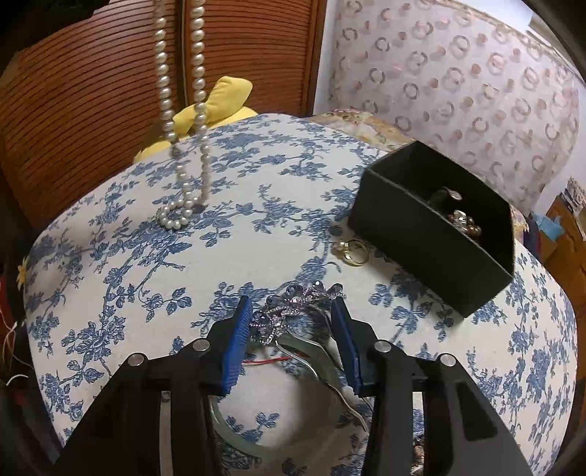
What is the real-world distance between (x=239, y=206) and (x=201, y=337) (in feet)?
0.378

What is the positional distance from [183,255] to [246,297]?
0.237 ft

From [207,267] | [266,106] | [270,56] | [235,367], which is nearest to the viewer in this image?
[235,367]

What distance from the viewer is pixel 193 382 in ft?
0.185

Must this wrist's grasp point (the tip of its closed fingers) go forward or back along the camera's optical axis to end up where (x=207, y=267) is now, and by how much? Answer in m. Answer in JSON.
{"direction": "forward", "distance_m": 0.020}

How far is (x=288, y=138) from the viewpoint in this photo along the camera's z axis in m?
0.292

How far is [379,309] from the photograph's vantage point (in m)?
0.137

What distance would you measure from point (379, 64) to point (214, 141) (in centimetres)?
197.1

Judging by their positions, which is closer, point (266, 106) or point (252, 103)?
point (252, 103)

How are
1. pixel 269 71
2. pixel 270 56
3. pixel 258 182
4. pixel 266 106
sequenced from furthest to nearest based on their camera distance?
pixel 266 106
pixel 269 71
pixel 270 56
pixel 258 182

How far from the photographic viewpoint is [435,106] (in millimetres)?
1300

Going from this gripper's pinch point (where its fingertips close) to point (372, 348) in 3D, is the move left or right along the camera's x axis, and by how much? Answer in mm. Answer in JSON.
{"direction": "right", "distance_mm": 29}

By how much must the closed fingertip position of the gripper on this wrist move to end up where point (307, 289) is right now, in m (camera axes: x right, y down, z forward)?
(0.008, -0.010, 0.008)

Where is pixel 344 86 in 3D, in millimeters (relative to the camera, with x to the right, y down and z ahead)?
(500, -1508, 1693)

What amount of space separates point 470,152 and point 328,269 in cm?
203.0

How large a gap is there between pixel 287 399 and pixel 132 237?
174mm

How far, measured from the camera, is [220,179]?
218 millimetres

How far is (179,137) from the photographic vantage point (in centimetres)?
46.0

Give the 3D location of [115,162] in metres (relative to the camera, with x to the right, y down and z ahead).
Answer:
(-0.595, -0.285, 0.551)

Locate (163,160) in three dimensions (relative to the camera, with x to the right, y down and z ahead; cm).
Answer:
(-16.7, -11.3, 24.5)

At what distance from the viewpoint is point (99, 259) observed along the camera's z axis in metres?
0.142

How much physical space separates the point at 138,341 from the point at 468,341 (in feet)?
0.752

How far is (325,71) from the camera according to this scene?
5.446 feet

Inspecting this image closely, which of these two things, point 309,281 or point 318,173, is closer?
point 309,281

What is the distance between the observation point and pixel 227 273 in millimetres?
148

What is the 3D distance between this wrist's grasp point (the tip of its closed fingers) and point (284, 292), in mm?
15

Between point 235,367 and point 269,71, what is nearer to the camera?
point 235,367
